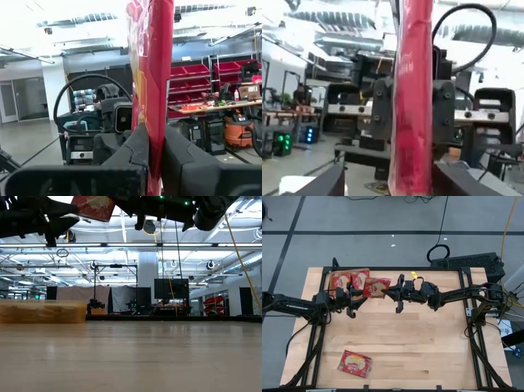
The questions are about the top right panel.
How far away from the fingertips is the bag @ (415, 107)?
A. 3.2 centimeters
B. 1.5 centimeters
A
